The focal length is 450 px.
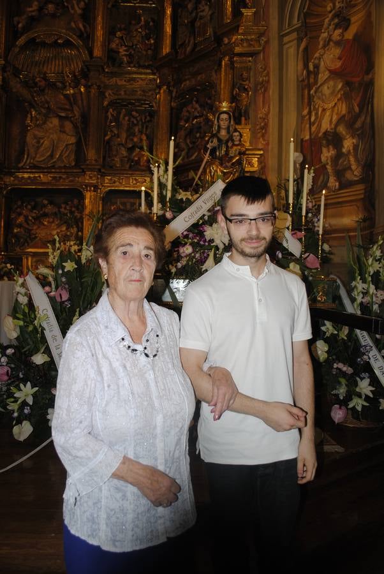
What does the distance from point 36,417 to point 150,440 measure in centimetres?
206

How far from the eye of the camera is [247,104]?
8008mm

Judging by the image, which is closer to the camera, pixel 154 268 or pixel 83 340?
pixel 83 340

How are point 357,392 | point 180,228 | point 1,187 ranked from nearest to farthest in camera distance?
point 180,228 < point 357,392 < point 1,187

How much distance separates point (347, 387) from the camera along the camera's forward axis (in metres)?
3.49

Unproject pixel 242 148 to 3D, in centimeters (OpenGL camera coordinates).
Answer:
(52, 142, -467)

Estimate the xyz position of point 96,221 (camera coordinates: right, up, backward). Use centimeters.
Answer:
(-64, 44, -302)

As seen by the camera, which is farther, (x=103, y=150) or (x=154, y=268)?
(x=103, y=150)

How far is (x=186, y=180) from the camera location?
351 inches

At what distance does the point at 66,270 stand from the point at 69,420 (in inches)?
80.7

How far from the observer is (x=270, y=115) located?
25.0 ft

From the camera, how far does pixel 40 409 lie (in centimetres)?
315

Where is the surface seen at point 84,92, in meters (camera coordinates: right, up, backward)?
(-2.40, 4.34, -10.12)

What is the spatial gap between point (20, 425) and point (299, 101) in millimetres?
6563

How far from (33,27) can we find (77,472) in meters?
11.4

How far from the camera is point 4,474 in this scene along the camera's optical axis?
277 centimetres

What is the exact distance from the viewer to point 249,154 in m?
7.66

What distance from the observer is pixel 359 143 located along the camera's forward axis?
20.9ft

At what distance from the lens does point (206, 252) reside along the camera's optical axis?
3.13 m

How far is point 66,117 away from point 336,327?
28.7ft

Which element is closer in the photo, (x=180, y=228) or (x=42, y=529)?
(x=42, y=529)

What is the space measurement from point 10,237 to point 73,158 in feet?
7.36

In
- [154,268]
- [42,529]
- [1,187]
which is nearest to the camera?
[154,268]
